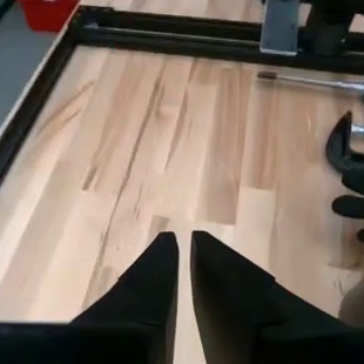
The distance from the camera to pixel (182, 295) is 0.361 metres.
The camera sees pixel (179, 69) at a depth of 0.561 metres.
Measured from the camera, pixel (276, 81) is 0.546 metres away.
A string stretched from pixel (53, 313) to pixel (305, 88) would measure 0.428 metres.
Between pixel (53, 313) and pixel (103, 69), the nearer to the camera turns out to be pixel (53, 313).
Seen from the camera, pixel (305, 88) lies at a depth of 0.539 metres.
